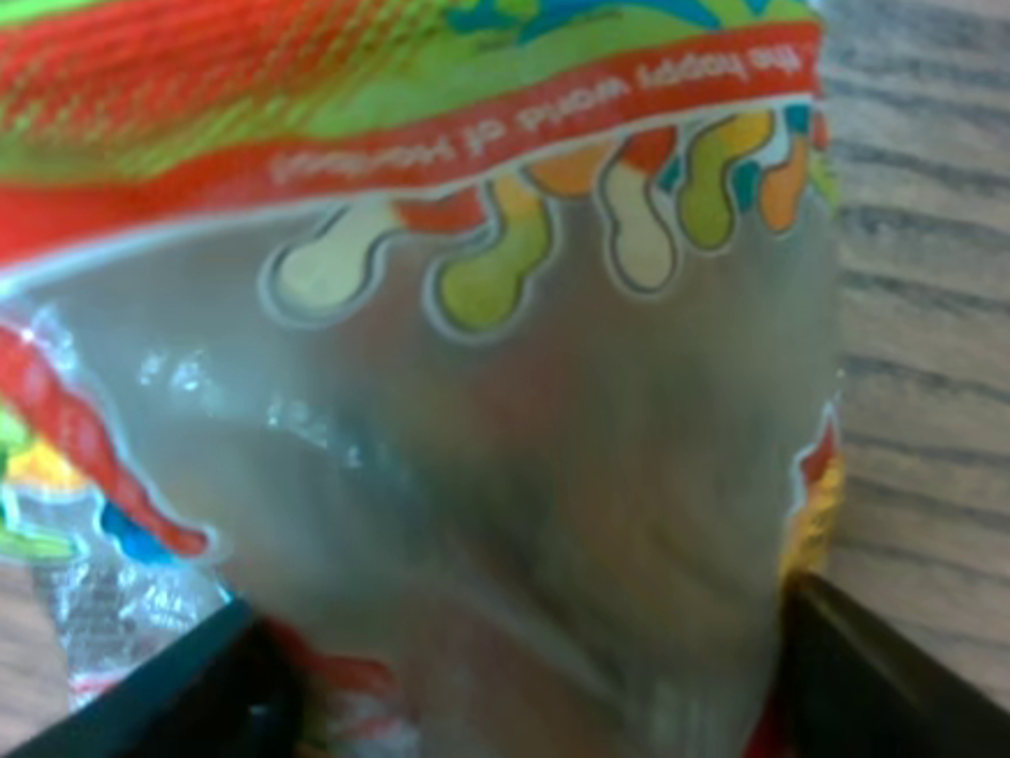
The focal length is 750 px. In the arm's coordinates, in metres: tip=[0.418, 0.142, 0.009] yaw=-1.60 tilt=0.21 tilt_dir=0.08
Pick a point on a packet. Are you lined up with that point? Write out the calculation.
Packet: pixel (320, 216)
Where the gripper would land: (540, 613)
Gap right in the image ≈ -0.025 m
Gap up in the image ≈ 0.049 m
Image right, in the arm's axes = (cos(yaw), sin(yaw)) = (cos(-1.60), sin(-1.60)) = (-0.029, -1.000)
Image up, in the arm's axes = (-sin(yaw), cos(yaw)) = (1.000, -0.029)
Move = gap right * image right + gap up * image up = -0.025 * (-0.029, -1.000) + 0.049 * (1.000, -0.029) = (0.050, 0.024) m
New position = tip + move = (0.418, 0.142) + (0.050, 0.024) = (0.468, 0.166) m
Length of the move = sqrt(0.050^2 + 0.024^2) = 0.055 m
Lined up (within 0.02 m)? 0.055 >= 0.02, so no
